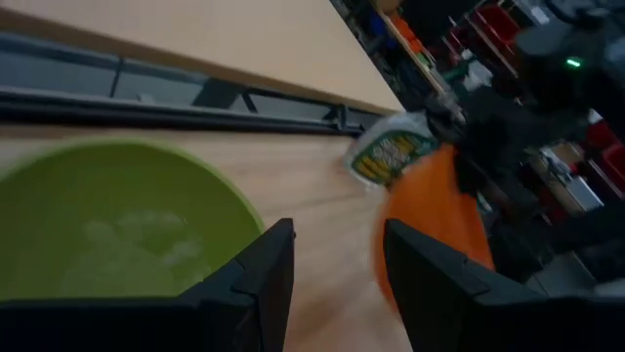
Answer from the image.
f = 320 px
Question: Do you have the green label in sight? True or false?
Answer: True

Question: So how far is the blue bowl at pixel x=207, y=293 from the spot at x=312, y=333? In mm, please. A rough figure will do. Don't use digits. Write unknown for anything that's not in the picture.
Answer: unknown

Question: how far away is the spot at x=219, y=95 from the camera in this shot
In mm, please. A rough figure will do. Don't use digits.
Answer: Four hundred sixty millimetres

